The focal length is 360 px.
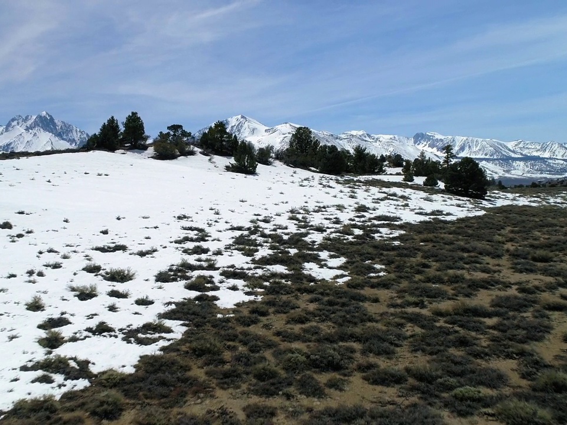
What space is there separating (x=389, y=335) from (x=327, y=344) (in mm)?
1593

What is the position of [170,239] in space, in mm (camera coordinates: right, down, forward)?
(-5404, 1312, 17054)

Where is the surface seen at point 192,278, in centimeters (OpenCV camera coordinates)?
(-319, 232, 1252)

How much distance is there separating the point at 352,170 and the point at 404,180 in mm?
20727

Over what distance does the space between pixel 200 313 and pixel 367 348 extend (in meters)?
4.50

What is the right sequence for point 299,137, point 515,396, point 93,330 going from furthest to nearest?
point 299,137 → point 93,330 → point 515,396

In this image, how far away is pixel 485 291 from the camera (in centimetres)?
1233

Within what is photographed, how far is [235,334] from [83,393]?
357 centimetres

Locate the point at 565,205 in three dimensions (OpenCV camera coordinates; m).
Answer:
(24.75, -0.66, 34.32)

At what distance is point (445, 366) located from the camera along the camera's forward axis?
758cm

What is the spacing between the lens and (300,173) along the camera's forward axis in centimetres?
5189

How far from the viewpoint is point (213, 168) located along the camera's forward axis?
4718cm

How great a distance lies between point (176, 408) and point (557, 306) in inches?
414

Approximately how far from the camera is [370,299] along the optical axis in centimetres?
1153

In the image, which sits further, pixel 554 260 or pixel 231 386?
pixel 554 260

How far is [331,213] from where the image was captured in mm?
25696

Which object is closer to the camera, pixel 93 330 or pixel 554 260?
pixel 93 330

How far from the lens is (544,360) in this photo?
7.89 meters

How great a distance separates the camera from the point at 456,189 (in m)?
38.9

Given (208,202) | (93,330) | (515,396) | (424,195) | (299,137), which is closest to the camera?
(515,396)

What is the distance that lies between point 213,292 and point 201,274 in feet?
4.70

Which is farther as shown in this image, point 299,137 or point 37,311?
point 299,137

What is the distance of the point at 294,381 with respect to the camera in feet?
23.5
